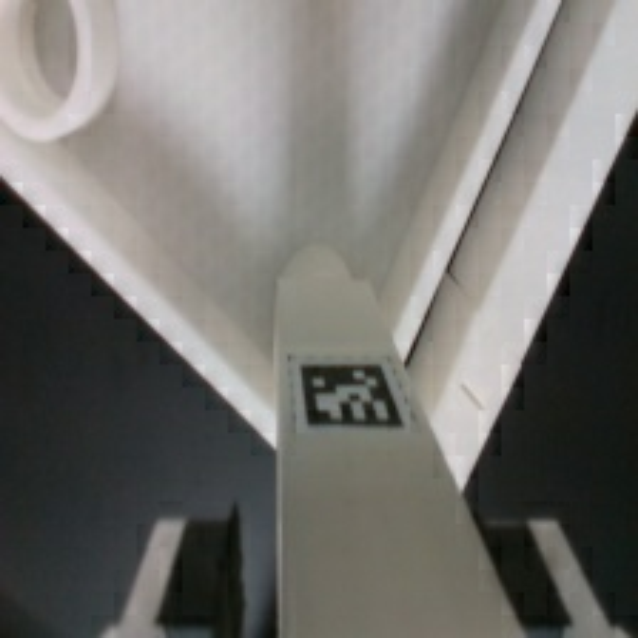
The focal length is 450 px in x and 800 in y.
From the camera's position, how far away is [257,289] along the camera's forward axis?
17.2 cm

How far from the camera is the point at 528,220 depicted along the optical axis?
15.2cm

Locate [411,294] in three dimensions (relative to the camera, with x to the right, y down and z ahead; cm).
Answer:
(3.0, -0.4, 15.4)

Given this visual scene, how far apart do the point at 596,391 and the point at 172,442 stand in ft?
0.602

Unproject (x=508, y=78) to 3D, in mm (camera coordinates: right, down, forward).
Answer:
(59, -43, 145)

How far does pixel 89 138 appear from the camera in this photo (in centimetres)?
15.5

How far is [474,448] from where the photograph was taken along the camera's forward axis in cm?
16.5

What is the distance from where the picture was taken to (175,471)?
0.186m

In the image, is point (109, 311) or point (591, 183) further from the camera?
point (109, 311)

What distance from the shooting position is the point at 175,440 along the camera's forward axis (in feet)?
0.602

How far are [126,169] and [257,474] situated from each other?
8.5cm

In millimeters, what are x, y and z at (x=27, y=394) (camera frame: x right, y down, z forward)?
(-114, 18, 174)

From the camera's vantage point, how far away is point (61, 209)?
136mm

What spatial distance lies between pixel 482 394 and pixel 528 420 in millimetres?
51

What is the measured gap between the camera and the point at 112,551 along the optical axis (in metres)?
0.190

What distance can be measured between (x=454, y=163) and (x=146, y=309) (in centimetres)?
10.7

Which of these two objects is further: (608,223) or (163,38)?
(608,223)

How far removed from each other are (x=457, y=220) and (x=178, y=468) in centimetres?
12.3

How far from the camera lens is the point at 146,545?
19.1cm
